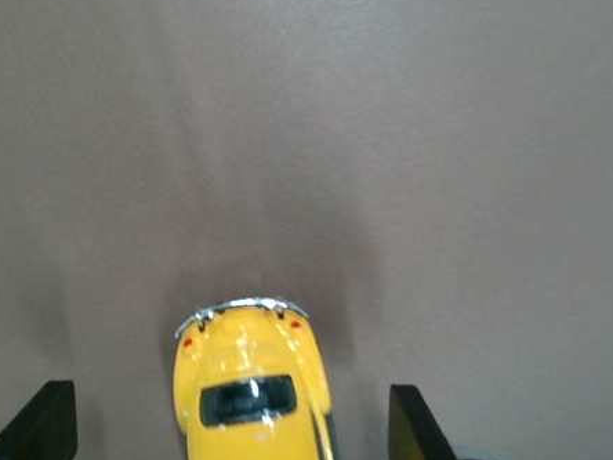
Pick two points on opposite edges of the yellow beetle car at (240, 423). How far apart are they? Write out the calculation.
Actual size ≈ 4.2 cm
Edges: (184, 432), (330, 409)
Size in the image = √((330 - 184)² + (432 - 409)²) = 148 px
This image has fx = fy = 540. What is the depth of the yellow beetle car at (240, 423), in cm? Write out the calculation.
Distance = focal length × actual size / size in the image = 540 × 4.2 / 148 = 15.3 cm
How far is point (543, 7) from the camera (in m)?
0.171
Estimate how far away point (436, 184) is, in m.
0.172
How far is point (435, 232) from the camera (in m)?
0.173
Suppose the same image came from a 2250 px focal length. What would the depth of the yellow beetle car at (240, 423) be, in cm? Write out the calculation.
Distance = focal length × actual size / size in the image = 2250 × 4.2 / 148 = 63.9 cm
